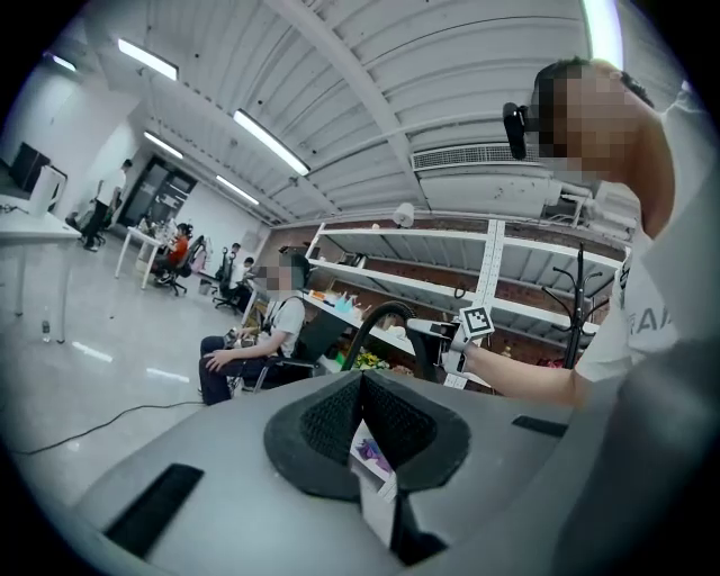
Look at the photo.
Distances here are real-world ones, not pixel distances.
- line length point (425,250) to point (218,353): 6 feet
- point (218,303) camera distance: 10 feet
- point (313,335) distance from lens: 4 feet
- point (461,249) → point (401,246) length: 2 feet
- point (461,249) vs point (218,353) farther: point (461,249)
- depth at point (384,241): 6 feet
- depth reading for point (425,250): 5 feet
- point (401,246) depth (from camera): 6 feet
